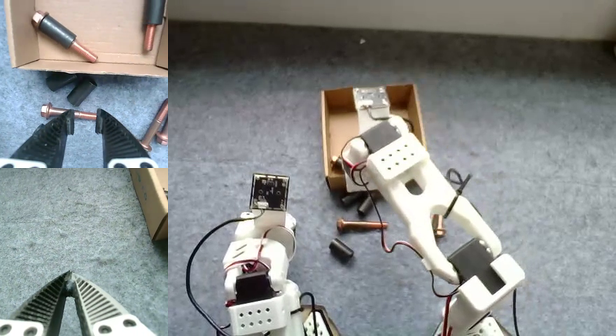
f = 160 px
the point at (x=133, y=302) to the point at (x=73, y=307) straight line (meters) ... 0.058
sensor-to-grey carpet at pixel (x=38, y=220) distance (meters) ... 0.203
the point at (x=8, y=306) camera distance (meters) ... 0.171
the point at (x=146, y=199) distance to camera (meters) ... 0.154
